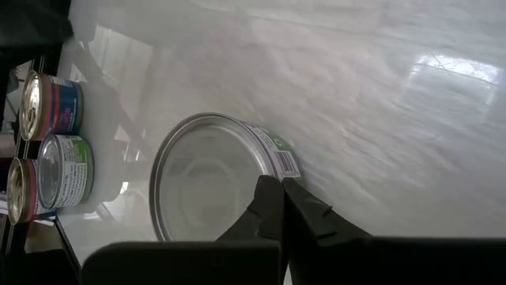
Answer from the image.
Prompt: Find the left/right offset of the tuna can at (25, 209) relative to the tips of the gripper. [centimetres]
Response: Left: 29.7 centimetres

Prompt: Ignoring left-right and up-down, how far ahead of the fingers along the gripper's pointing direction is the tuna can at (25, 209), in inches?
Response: 6.7 inches

